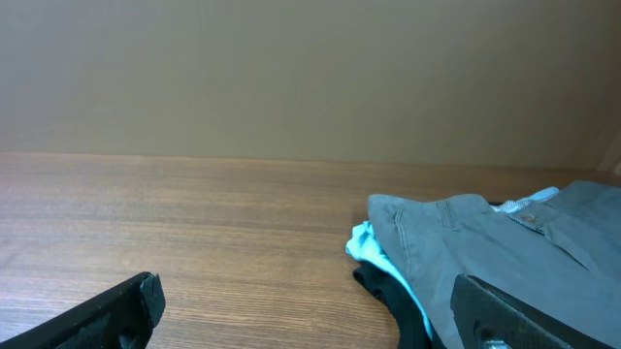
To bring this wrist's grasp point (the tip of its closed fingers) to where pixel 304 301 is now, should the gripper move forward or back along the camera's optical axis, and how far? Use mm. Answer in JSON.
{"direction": "forward", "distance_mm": 222}

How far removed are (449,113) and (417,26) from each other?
16.6 centimetres

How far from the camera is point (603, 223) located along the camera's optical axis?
406mm

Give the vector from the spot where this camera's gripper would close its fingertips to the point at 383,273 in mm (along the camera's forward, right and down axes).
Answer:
(224, 77, 67)

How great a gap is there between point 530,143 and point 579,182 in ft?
0.354

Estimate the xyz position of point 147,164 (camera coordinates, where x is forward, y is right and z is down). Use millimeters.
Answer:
(614, -314, -18)

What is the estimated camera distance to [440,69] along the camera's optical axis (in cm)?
53.5

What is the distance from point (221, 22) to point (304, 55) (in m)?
0.147

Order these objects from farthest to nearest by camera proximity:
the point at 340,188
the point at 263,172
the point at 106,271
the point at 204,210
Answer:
the point at 263,172 > the point at 340,188 > the point at 204,210 > the point at 106,271

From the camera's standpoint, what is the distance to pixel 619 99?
540 mm

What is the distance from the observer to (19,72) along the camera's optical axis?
1.927ft

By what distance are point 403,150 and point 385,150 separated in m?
0.034

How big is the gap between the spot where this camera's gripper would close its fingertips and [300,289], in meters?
0.253

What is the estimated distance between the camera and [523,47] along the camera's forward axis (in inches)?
20.09

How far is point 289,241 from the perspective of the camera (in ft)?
1.325

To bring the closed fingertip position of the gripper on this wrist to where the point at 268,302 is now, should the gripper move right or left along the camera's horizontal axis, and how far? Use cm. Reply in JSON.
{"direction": "left", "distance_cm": 3.9}

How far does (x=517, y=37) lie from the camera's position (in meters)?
0.504

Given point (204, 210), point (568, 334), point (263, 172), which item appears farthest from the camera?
point (263, 172)

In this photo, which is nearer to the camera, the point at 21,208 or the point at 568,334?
the point at 568,334

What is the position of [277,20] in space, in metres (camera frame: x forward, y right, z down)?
(0.516, -0.050, -0.251)

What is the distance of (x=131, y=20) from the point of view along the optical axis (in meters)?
0.531

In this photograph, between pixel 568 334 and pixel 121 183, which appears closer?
pixel 568 334

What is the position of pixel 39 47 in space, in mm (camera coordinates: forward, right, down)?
(562, -484, -228)

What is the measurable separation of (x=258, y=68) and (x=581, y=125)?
59.2 cm

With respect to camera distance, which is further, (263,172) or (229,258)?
(263,172)

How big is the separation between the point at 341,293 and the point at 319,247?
0.076 metres

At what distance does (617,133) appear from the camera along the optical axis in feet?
1.864
